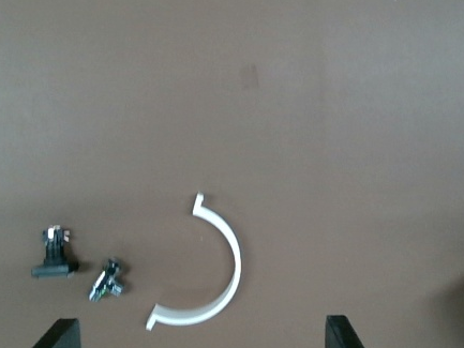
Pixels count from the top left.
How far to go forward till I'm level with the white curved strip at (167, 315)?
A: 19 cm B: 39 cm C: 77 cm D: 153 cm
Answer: B
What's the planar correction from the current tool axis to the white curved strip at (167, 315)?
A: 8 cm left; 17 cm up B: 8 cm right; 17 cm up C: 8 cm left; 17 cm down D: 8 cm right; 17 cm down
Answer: C
